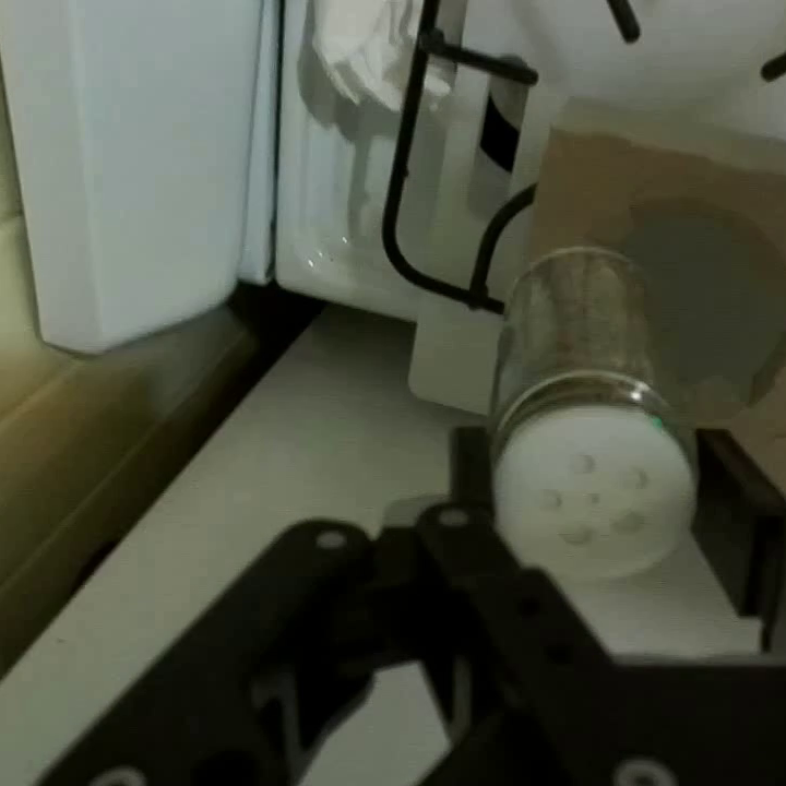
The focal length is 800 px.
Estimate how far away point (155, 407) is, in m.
0.49
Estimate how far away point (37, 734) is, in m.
0.29
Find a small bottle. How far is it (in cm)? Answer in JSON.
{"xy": [592, 438], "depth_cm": 14.3}
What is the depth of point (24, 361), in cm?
37.2
